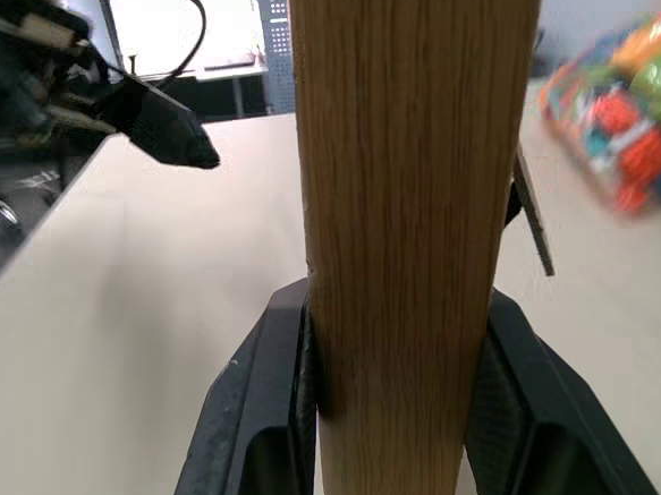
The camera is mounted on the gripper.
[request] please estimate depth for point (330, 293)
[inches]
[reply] It's roughly 3 inches from the lens.
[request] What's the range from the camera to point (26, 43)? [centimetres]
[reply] The camera is 18 centimetres from point (26, 43).
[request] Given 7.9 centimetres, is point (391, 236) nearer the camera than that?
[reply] yes
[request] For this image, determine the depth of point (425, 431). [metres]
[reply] Roughly 0.08 metres from the viewpoint.
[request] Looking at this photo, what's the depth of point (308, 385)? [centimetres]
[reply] Estimated at 7 centimetres.
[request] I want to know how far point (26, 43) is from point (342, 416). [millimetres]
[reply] approx 198 millimetres
